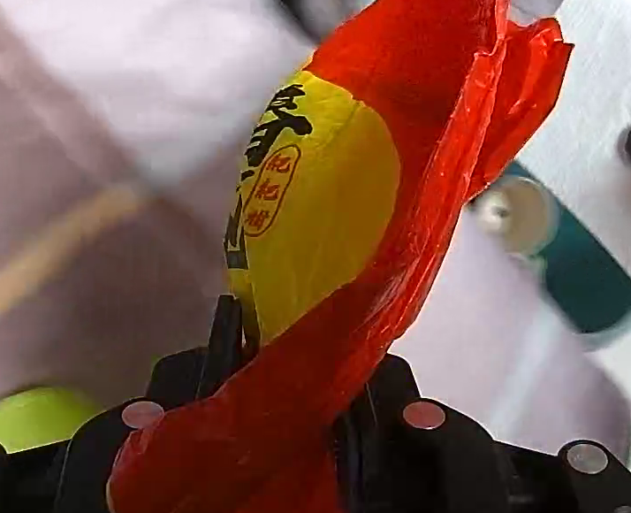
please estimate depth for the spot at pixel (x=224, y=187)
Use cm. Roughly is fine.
26
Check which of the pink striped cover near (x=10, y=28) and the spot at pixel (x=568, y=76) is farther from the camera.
pink striped cover near (x=10, y=28)
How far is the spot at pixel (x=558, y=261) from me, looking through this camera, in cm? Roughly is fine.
55
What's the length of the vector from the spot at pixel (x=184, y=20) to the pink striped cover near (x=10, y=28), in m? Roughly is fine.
0.10
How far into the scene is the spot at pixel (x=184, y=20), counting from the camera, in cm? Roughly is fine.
27
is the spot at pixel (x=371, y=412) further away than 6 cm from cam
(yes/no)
yes
